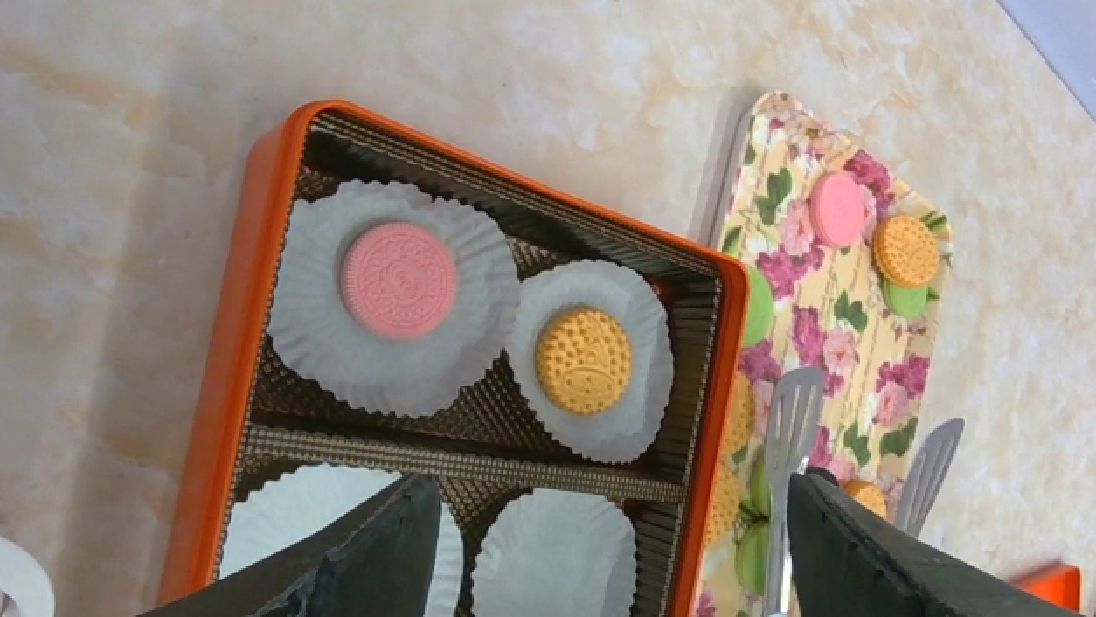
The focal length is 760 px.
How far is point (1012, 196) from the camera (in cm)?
60.0
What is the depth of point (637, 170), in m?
0.370
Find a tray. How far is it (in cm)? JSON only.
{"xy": [275, 425], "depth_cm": 24.0}
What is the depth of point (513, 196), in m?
0.285
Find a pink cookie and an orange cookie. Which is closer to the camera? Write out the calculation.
Pink cookie: pixel (399, 277), depth ≈ 28.8 cm
Orange cookie: pixel (584, 357), depth ≈ 34.0 cm
Depths: 28.8 < 34.0
Answer: pink cookie
